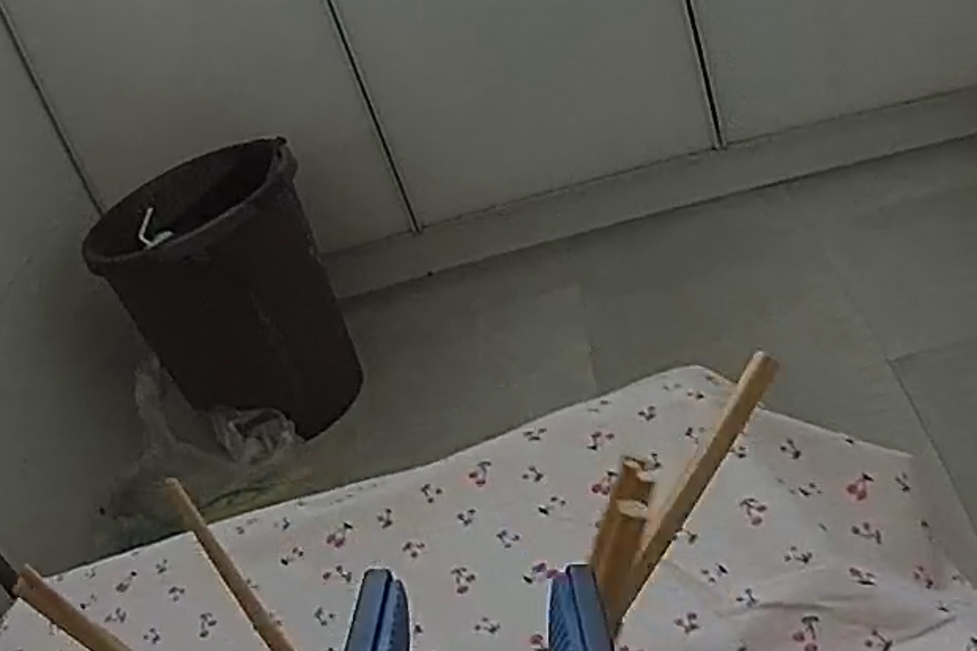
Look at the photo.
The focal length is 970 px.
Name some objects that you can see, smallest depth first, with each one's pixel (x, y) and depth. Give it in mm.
- black trash can: [215, 260]; 961 mm
- clear plastic bag: [229, 464]; 1012 mm

